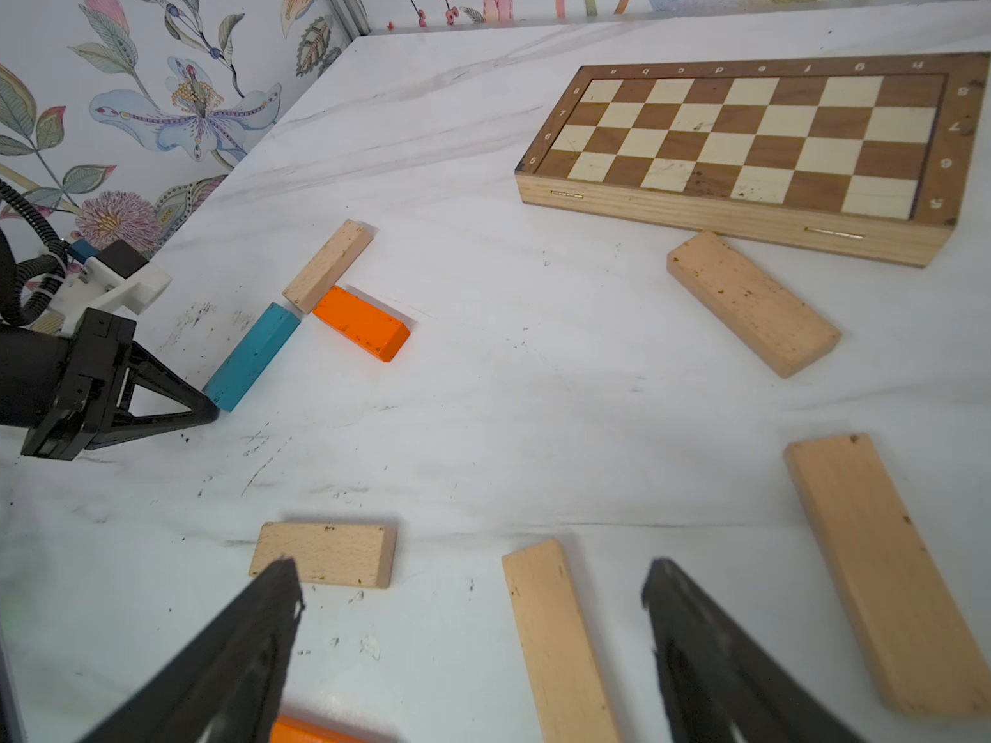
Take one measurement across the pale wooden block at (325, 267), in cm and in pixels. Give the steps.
Actual size ≈ 9.1 cm
Edges: (294, 305), (363, 223)
Size in the image = sqrt((363 - 294)^2 + (305 - 223)^2) = 107 px
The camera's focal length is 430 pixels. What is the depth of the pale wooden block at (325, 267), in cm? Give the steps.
Depth = focal length * actual size / size in the image = 430 * 9.1 / 107 = 36.6 cm
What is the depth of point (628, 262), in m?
0.286
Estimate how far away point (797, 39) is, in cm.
33.3
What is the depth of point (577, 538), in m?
0.216
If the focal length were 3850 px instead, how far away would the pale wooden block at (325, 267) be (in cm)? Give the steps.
Depth = focal length * actual size / size in the image = 3850 * 9.1 / 107 = 327.4 cm
